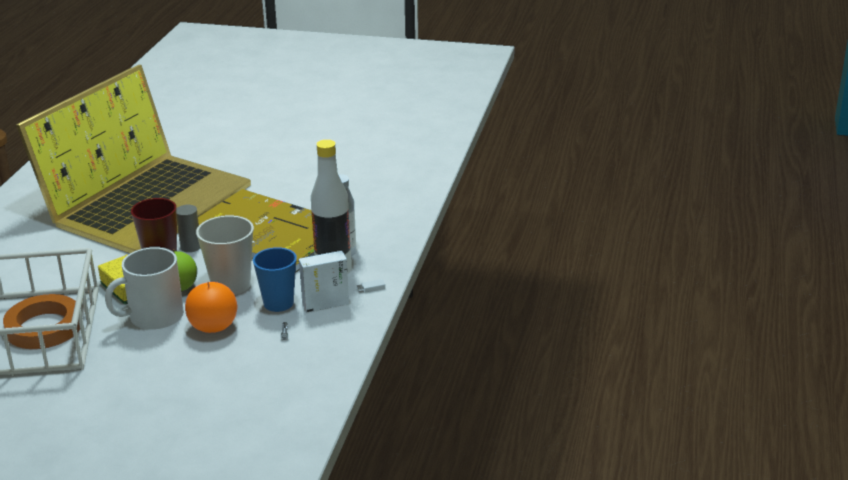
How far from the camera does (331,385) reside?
5.952ft

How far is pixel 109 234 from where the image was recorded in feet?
7.13

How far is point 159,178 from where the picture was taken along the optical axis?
234.5cm

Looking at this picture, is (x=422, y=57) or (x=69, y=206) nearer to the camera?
(x=69, y=206)

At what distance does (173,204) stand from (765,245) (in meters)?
2.10

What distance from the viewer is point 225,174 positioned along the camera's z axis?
2357 millimetres

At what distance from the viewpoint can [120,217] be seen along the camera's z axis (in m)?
2.22

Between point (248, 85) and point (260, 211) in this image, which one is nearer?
point (260, 211)

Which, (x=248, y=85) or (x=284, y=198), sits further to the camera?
(x=248, y=85)

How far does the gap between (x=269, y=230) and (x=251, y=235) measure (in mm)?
183

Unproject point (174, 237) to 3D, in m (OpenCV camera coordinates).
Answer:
(-0.409, -0.004, 2.066)

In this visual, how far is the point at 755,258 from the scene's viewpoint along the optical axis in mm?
3575

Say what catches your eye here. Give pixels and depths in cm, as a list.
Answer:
- box (324, 281): 195.8 cm
- cup (156, 223): 202.5 cm

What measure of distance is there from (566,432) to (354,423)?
0.50 meters

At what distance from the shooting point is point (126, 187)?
91.21 inches

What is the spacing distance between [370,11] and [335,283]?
5.289 feet

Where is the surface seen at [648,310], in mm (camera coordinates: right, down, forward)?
(599, 188, 3357)

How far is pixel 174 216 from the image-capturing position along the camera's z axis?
204.7 centimetres
